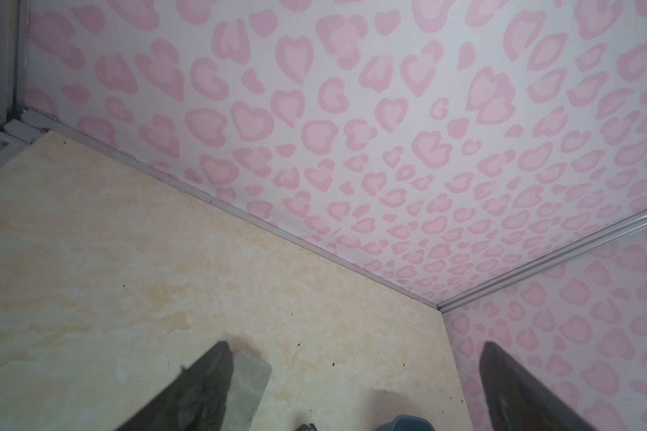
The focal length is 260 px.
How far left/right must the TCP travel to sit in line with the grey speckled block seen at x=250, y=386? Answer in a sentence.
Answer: Taken left-right from the claw, the grey speckled block seen at x=250, y=386 is located 15 cm left.
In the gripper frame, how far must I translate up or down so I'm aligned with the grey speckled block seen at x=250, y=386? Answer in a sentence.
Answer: In gripper coordinates, the vertical delta from the gripper's pointing axis to the grey speckled block seen at x=250, y=386 is 30 cm down.
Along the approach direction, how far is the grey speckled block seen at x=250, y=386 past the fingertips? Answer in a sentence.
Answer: Only counting the approach direction, the grey speckled block seen at x=250, y=386 is forward of the fingertip plane by 17 cm.
